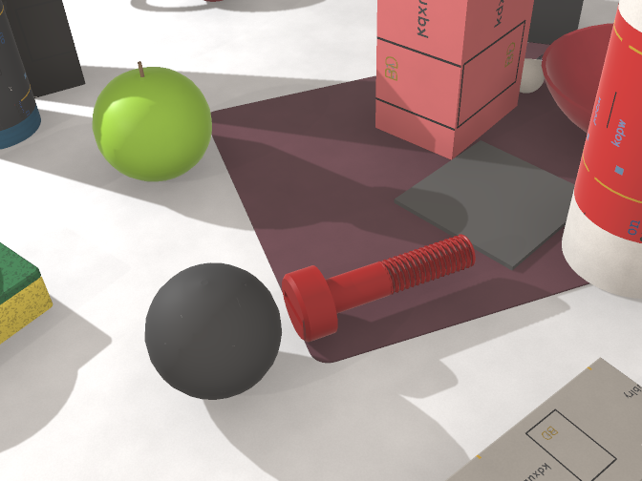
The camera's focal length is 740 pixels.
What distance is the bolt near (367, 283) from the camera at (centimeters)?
approx. 39 cm
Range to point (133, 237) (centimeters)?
approx. 47 cm
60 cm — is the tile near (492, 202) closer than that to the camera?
yes
